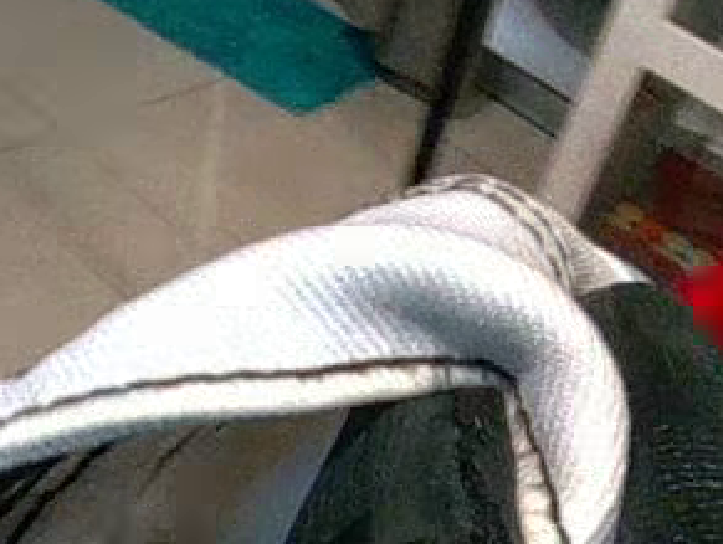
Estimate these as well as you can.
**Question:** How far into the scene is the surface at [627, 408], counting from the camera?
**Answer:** about 6.5 centimetres

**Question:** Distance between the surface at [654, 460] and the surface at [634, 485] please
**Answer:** about 0.2 centimetres

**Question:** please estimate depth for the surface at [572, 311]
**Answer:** about 6.6 centimetres

